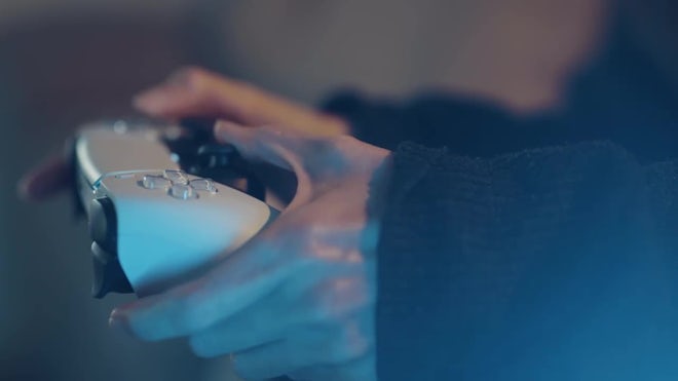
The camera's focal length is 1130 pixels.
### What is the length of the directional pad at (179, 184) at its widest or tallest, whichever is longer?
Around 0.025 m

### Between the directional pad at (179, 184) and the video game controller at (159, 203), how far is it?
Around 0.015 m

